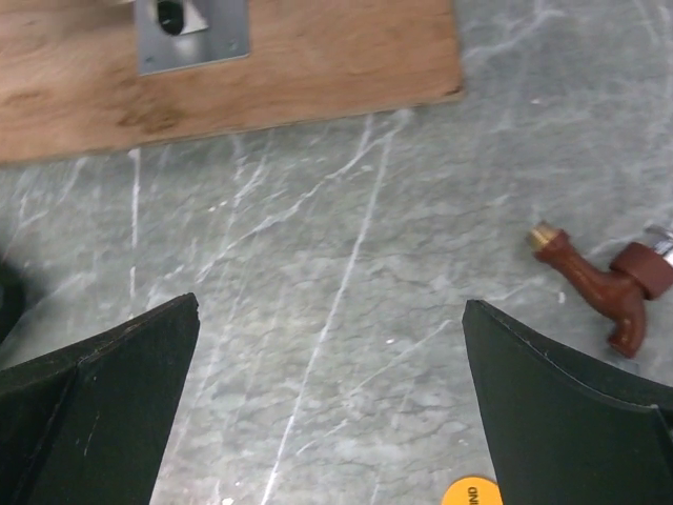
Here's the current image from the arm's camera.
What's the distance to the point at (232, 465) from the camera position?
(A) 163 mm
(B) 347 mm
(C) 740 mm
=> (B) 347 mm
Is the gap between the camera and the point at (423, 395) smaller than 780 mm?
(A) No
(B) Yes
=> (B) Yes
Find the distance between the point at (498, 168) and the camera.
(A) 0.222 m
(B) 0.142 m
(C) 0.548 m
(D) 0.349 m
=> (D) 0.349 m
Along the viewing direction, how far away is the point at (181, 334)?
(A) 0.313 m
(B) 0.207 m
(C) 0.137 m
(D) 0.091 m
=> (C) 0.137 m
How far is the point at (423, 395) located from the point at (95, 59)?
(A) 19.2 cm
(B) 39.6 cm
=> (B) 39.6 cm
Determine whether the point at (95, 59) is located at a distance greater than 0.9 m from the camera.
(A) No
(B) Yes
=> (A) No
